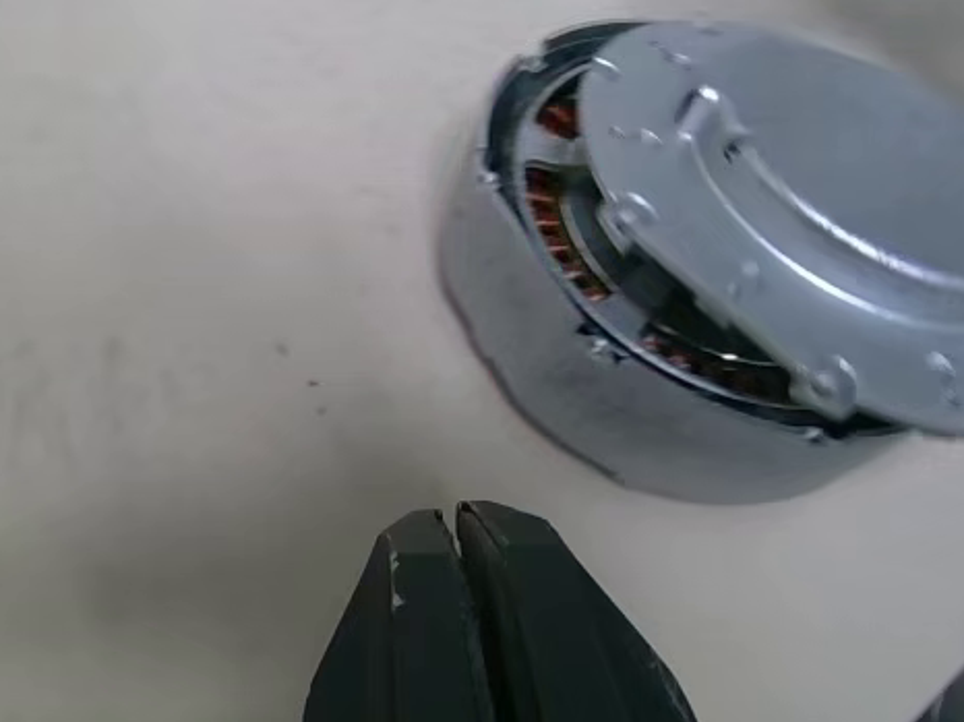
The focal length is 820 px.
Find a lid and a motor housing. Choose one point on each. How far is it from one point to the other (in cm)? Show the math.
Lid: pixel (826, 222), depth ≈ 11.9 cm
Motor housing: pixel (607, 383), depth ≈ 12.7 cm
Gap in the image plane ≈ 3.8 cm
Depth gap = 12.7 - 11.9 = 0.8 cm
Total distance = √(gap in the image plane² + depth gap²) = √(3.8² + 0.8²) = 3.9 cm
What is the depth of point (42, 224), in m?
0.135
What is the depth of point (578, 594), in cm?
7.3
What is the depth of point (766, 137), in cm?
12.7
